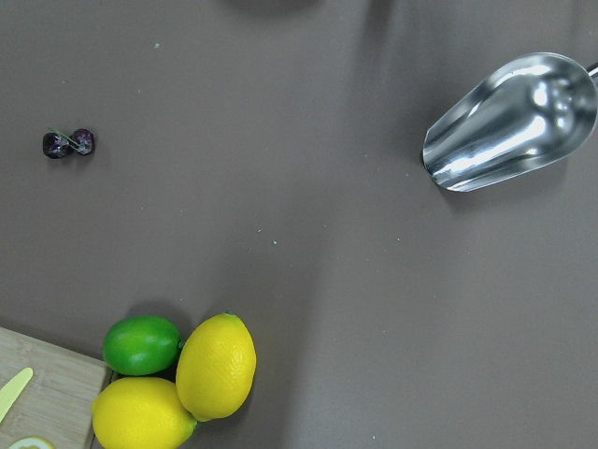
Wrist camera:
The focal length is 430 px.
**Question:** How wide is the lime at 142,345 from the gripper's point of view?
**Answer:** Just about 67 millimetres.

